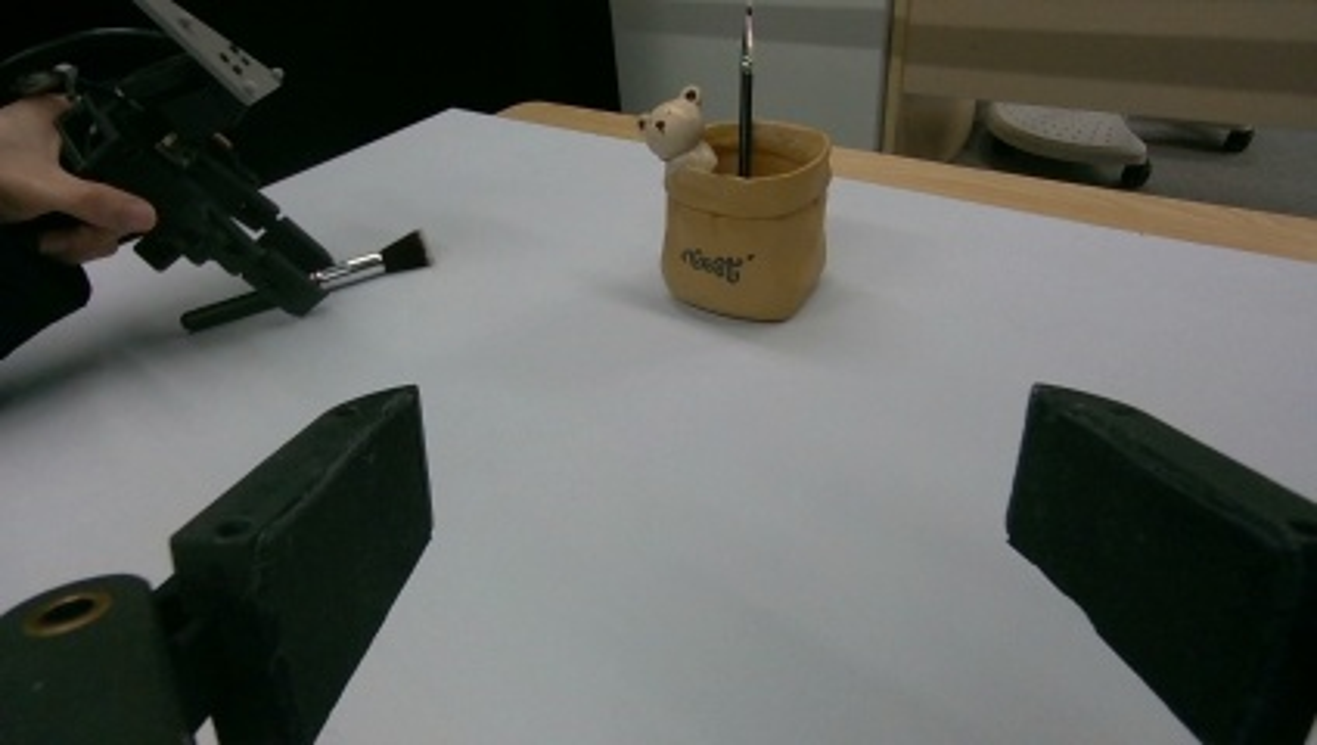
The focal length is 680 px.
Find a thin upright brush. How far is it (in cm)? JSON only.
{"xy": [747, 76], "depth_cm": 33.7}
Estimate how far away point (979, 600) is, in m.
0.21
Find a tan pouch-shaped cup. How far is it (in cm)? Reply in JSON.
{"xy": [740, 228], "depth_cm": 30.4}
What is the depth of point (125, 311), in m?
0.42
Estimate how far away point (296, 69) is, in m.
1.27
